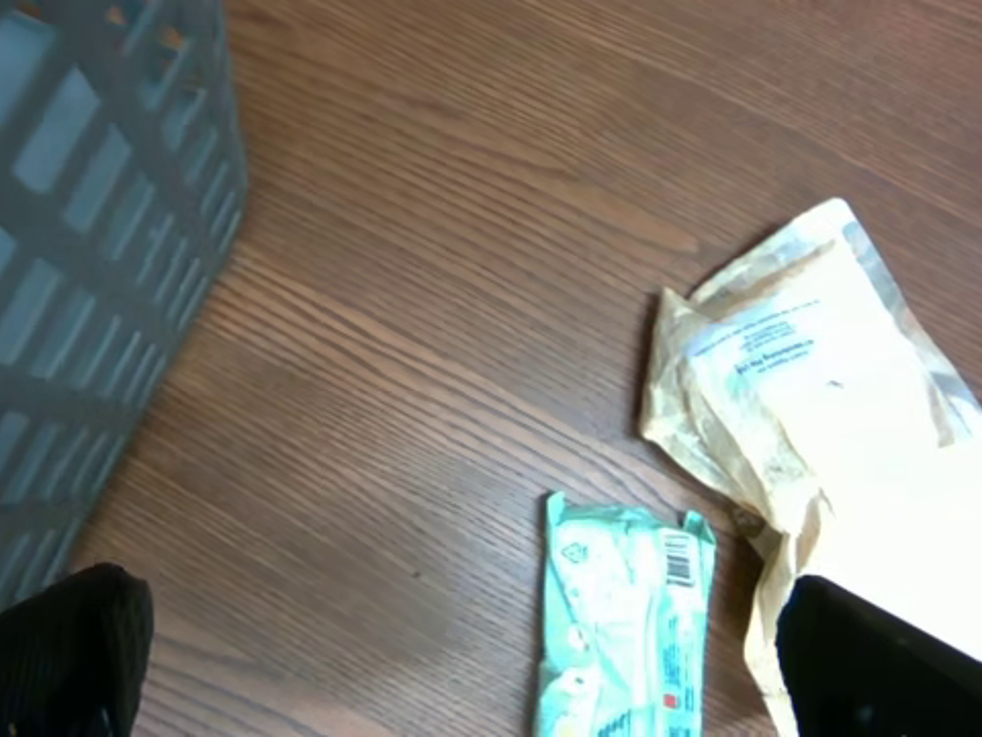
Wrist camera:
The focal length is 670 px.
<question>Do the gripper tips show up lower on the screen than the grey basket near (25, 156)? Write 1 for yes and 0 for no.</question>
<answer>1.</answer>
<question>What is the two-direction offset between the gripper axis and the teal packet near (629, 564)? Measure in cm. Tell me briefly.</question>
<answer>Move 7.7 cm to the right and 13.6 cm down.</answer>
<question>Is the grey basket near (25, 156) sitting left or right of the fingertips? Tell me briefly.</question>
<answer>The grey basket near (25, 156) lies to the gripper's left.</answer>
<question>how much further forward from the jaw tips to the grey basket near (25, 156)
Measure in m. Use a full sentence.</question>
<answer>Ignoring sideways offset, the grey basket near (25, 156) is ahead of the fingertips along the approach axis by 0.071 m.</answer>
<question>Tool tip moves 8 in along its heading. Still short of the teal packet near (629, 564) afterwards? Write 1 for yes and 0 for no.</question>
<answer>0</answer>
